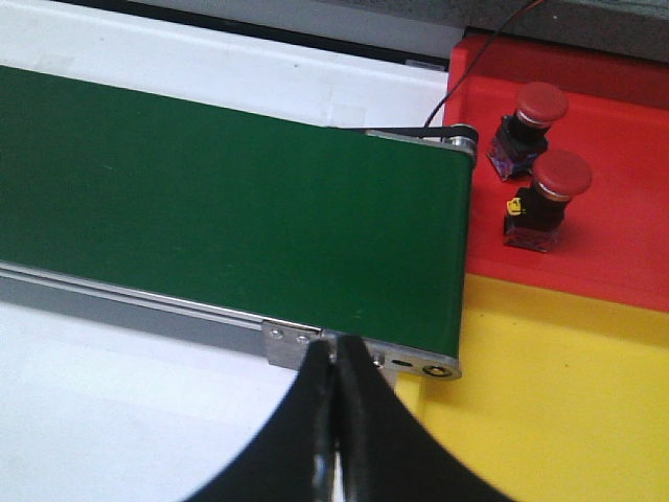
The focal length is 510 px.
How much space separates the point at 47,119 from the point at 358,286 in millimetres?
243

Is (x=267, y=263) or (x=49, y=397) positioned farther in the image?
(x=49, y=397)

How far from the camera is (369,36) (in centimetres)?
50.3

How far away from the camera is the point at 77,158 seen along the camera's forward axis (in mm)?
341

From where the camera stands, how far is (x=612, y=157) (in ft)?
1.488

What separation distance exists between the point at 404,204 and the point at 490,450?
162 mm

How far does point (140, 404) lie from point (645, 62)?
493mm

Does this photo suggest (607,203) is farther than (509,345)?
Yes

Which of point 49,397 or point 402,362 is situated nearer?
point 402,362

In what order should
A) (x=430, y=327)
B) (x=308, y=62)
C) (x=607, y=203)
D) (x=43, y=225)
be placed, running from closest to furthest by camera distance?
1. (x=430, y=327)
2. (x=43, y=225)
3. (x=607, y=203)
4. (x=308, y=62)

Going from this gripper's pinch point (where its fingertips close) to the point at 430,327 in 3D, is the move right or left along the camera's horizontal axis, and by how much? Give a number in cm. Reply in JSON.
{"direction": "right", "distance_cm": 5.3}

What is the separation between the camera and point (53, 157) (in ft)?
1.116

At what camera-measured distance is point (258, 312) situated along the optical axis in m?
0.291

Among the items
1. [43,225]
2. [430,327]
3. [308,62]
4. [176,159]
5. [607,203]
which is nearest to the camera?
[430,327]

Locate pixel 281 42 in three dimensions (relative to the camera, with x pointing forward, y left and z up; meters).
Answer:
(0.511, 0.049, 0.194)

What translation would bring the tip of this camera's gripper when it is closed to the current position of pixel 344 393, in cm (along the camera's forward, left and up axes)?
(-2.8, 0.1, 0.5)

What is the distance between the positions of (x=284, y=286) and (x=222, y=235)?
0.052 m

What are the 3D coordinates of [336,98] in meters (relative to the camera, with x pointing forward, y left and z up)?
(0.475, -0.005, 0.129)

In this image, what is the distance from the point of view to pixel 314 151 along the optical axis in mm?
353

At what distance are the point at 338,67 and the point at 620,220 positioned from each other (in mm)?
282

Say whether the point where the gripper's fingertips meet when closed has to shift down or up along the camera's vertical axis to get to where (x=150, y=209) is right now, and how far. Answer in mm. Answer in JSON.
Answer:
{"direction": "up", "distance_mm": 50}

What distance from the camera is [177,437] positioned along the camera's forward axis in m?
0.321

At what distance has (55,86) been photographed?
37.2 centimetres

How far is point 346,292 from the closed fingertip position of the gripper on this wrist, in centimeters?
18.3

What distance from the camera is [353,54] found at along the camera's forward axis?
507 millimetres

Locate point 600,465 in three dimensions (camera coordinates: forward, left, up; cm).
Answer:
(31.8, -16.5, -13.9)

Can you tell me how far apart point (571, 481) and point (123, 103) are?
38.3cm
